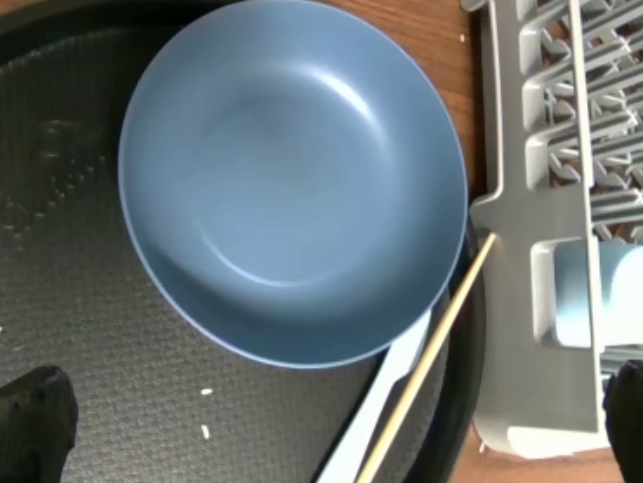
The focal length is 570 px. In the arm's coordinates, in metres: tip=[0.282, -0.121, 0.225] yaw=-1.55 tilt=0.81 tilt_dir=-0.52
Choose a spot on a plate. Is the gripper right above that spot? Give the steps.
Plate: pixel (289, 176)
Where the gripper would land: (131, 338)
Gap right in the image ~ 0.084 m
Gap up in the image ~ 0.096 m
Image right, in the arm's axes = (cos(yaw), sin(yaw)) = (cos(-1.55), sin(-1.55)) = (0.021, -1.000)
Image up, in the arm's axes = (-sin(yaw), cos(yaw)) = (1.000, 0.021)
Move = gap right * image right + gap up * image up = 0.084 * (0.021, -1.000) + 0.096 * (1.000, 0.021) = (0.098, -0.082) m
New position = tip + move = (0.282, -0.121) + (0.098, -0.082) = (0.380, -0.203) m
Distance to move = sqrt(0.098**2 + (-0.082)**2) = 0.128 m
Lined up (within 0.02 m)? 0.128 >= 0.02, so no
